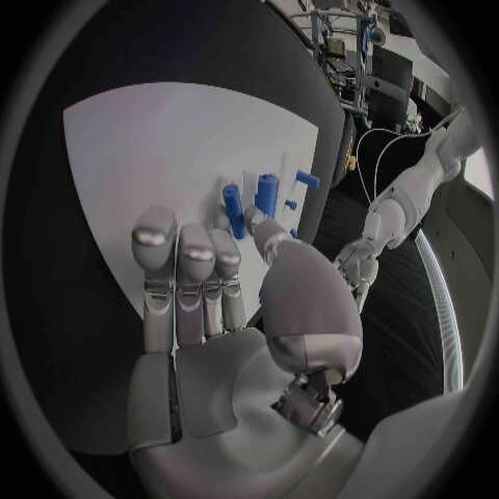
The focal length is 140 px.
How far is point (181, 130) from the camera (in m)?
0.084
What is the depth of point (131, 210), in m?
0.080
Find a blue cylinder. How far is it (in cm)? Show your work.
Position in the image: (265, 200)
Edge pixels: (256, 193), (277, 197)
Span in the image = √((277 - 256)² + (197 - 193)²) = 21 px
Actual span ≈ 2.4 cm
Depth = focal length · actual span / span in the image = 140 · 2.4 / 21 = 16.0 cm
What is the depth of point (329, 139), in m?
0.347
